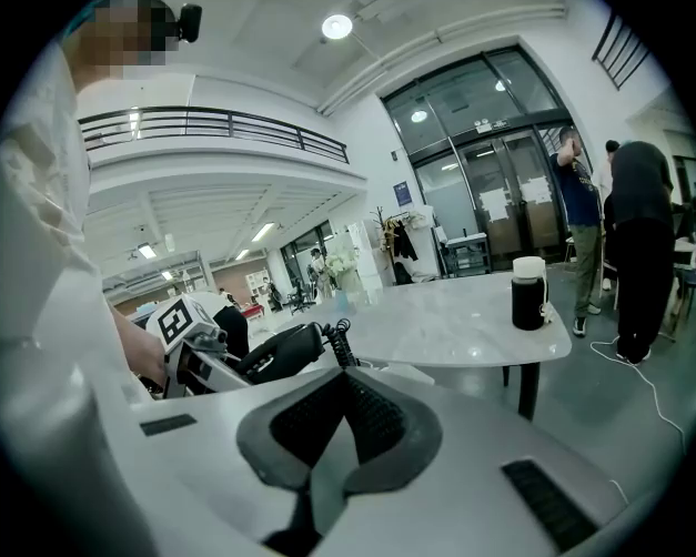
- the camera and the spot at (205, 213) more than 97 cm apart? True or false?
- True.
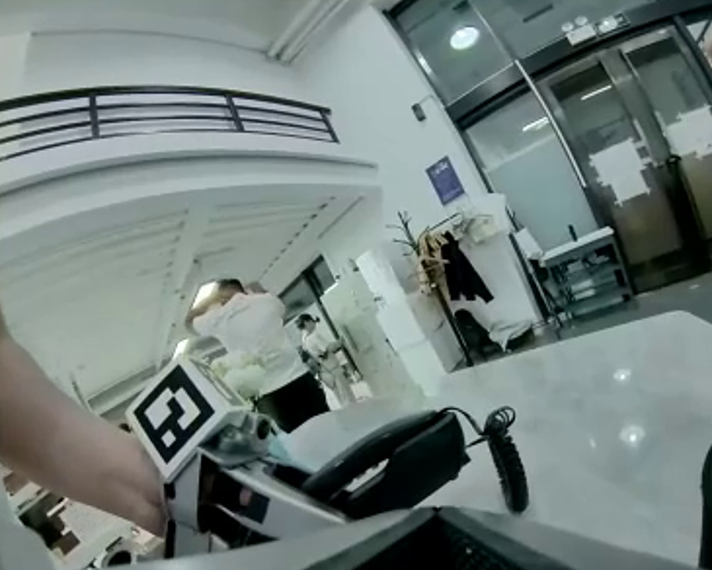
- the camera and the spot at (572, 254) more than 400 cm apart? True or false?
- False.
